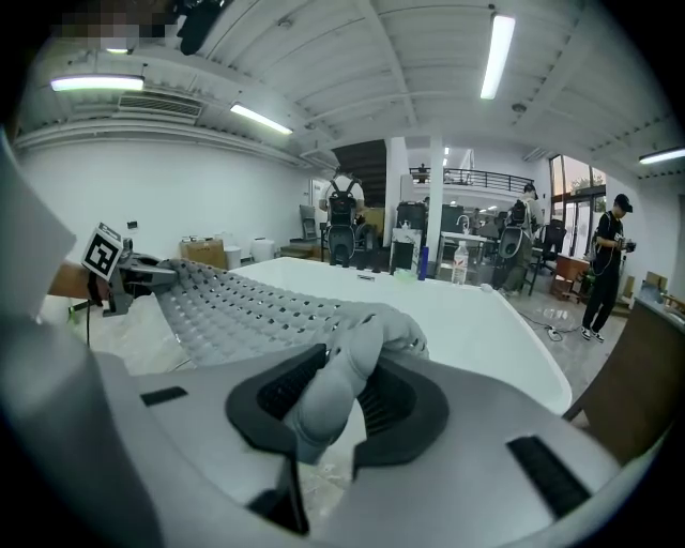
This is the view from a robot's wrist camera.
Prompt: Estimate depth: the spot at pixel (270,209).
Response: I'd estimate 3.69 meters.

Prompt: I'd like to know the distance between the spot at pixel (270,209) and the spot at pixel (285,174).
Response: Roughly 1.08 meters in a straight line.

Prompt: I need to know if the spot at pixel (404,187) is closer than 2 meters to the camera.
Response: No.

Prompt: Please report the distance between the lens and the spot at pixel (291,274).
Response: About 1.18 meters.

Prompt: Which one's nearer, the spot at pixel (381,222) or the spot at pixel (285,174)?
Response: Closer: the spot at pixel (381,222)

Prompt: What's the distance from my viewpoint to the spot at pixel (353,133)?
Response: Estimated at 2.71 meters.

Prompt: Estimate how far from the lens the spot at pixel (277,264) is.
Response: Somewhere near 1.19 meters.

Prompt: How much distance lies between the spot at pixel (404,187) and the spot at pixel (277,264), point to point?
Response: 3.79 meters or so.

